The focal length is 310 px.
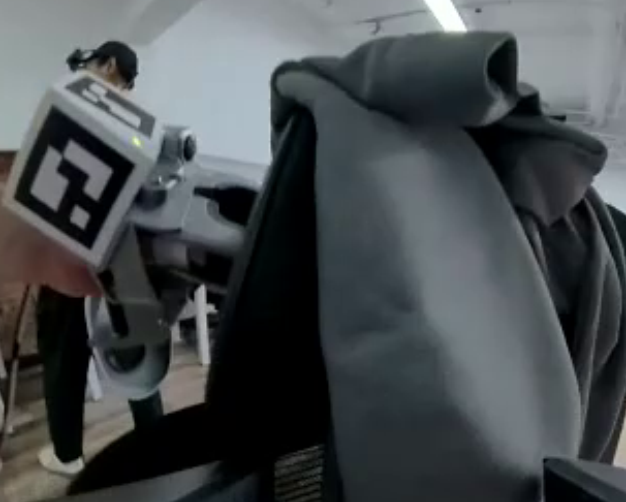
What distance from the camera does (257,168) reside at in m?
3.408

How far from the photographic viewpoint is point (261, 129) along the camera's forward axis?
3337mm

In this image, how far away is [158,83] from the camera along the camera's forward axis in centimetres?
249.1

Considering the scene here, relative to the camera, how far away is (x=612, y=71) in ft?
9.065

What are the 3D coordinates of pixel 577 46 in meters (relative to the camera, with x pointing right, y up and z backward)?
(3.000, 2.730, -2.726)

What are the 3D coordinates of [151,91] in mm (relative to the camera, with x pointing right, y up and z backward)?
(-1342, 1298, -2475)

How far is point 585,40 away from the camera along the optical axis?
2543mm

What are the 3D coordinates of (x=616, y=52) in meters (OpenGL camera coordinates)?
(3.384, 2.646, -2.424)

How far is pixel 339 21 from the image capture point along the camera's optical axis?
10.973 feet

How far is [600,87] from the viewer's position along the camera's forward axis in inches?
125.81

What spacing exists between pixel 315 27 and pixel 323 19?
0.132m

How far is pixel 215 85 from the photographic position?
2861 millimetres

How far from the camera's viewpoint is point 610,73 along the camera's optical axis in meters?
2.823
